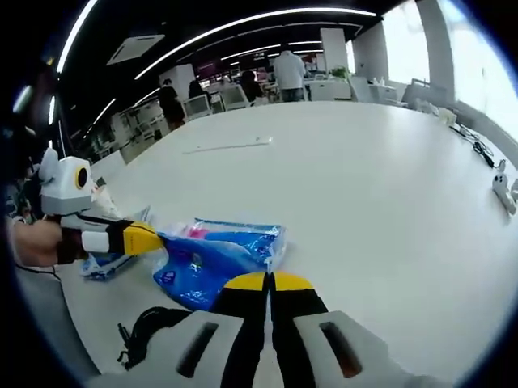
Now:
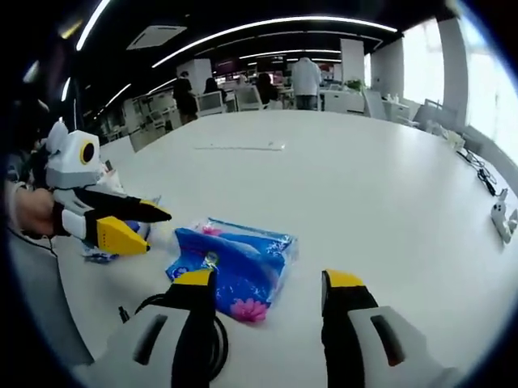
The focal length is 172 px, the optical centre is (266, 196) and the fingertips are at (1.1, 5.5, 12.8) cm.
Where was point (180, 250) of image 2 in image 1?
[168, 255]
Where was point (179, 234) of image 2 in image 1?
[165, 239]
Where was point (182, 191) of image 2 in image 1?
[171, 197]
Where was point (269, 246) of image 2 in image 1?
[255, 241]
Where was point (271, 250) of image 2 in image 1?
[256, 244]
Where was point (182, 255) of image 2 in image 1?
[170, 259]
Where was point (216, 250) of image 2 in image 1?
[199, 251]
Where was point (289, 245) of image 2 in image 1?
[277, 236]
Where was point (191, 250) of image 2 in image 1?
[179, 253]
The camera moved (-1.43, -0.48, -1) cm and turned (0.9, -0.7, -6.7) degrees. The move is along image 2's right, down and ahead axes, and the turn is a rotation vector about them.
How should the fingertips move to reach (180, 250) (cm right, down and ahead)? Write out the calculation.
Match in image 1: (168, 255)
Lens distortion: too large to triangulate
Depth by eye ≈ 18.0 cm
Right of the camera ≈ -10.3 cm
Down from the camera ≈ 6.4 cm
From the fingertips = (right, down, depth) − fingertips = (-10.3, 6.4, 18.0) − (1.1, 5.5, 12.8) = (-11.4, 0.9, 5.2) cm
Would closing now pinch that exact spot? no
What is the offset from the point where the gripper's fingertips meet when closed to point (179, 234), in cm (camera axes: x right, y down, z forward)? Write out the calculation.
Match in image 1: (165, 239)
Lens distortion: too large to triangulate
Depth by eye ≈ 16.9 cm
Right of the camera ≈ -9.6 cm
Down from the camera ≈ 4.1 cm
From the fingertips = (right, down, depth) − fingertips = (-9.6, 4.1, 16.9) − (1.1, 5.5, 12.8) = (-10.7, -1.4, 4.1) cm
Would closing now pinch that exact spot? no
